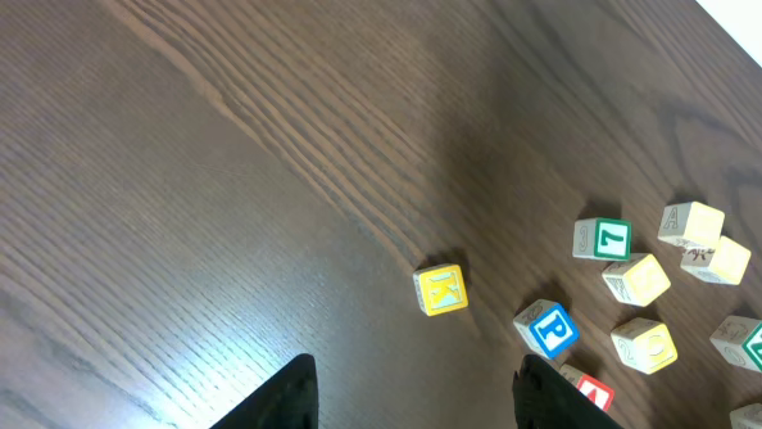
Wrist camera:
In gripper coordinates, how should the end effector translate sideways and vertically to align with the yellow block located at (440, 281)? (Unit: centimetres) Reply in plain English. To center the yellow block located at (440, 281) on the tool axis, the gripper moves 1.9 centimetres right and 8.7 centimetres down.
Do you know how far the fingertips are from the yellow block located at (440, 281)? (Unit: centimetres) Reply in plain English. Distance from the claw tips to the yellow block located at (440, 281) is estimated at 19.6 centimetres.
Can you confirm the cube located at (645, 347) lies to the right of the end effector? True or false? True.
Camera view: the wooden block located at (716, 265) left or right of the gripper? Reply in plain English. To center on the wooden block located at (716, 265), the arm must translate right.
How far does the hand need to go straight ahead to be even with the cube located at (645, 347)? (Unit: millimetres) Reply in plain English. Counting only the direction the gripper points, the cube located at (645, 347) is ahead of the jaw tips by 171 millimetres.
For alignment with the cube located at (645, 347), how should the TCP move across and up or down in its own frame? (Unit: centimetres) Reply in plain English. To center the cube located at (645, 347) on the tool axis, the gripper moves 17.5 centimetres right and 14.3 centimetres down.
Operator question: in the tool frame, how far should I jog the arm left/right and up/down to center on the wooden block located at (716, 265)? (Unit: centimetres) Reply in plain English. The in-plane displacement from the gripper axis to the wooden block located at (716, 265) amounts to 23.8 centimetres right and 9.4 centimetres down.
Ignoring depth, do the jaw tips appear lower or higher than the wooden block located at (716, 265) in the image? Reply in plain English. In the image, the jaw tips appear lower than the wooden block located at (716, 265).
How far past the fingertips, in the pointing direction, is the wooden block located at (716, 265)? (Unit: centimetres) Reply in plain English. The approach-axis offset between the TCP and the wooden block located at (716, 265) is 20.9 centimetres.
